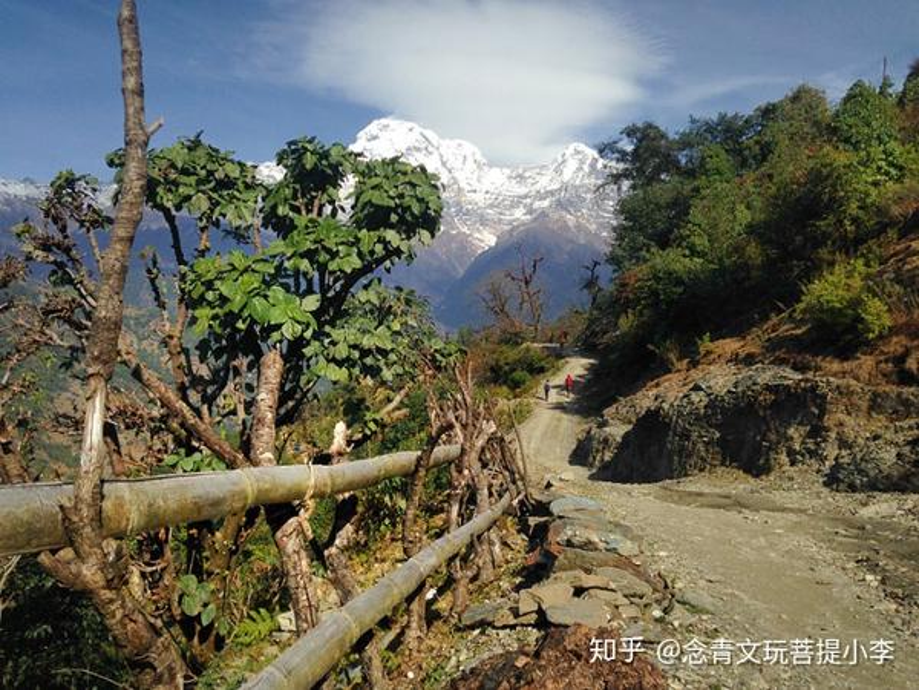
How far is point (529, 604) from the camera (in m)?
6.16
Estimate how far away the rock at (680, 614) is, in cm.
618.4
